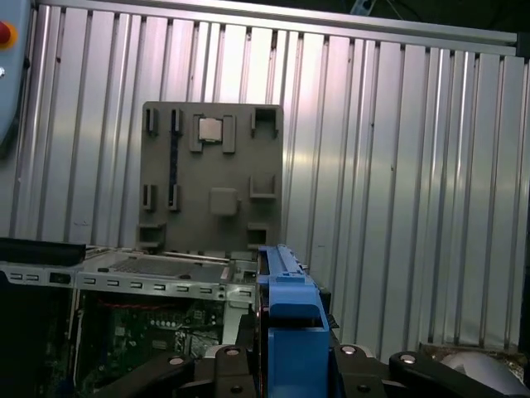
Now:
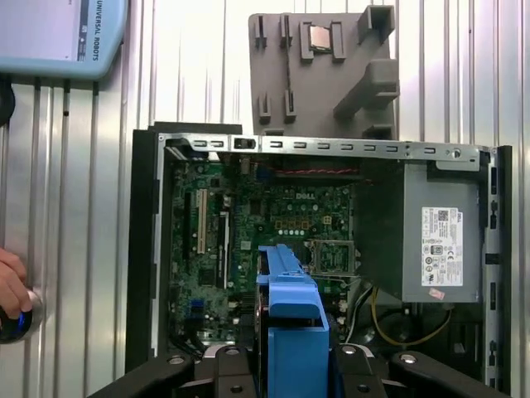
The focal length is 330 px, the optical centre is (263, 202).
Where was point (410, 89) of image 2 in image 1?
[302, 182]
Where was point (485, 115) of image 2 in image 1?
[379, 213]
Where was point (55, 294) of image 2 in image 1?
out of view
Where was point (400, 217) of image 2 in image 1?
hidden
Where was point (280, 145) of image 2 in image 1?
[93, 282]
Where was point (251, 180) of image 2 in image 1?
hidden
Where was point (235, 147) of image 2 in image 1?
[50, 281]
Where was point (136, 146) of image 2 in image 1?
out of view
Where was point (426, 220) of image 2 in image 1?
hidden
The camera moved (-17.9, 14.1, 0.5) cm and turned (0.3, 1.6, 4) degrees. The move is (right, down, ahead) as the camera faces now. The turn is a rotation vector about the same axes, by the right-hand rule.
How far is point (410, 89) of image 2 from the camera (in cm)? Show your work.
Match in image 1: (302, 182)
Lens distortion: small
Without the rotation = (302, 182) rotated by (-0.3, -1.6, -4) degrees = (291, 181)
Shift in x = 291 − 410 = -119 px
Pixels from centre = 291 − 263 = 28 px
Depth = (focal length × move right − pixels from centre × move ahead) / shift = (330 × (-17.9) − 28 × 0.5) / (-119) = (-5907 − 14) / (-119) = -5921 / (-119) = 49.8 cm
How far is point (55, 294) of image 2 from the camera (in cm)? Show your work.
Match in image 1: out of view, so can't triangulate
Depth by eye ≈ 45.1 cm
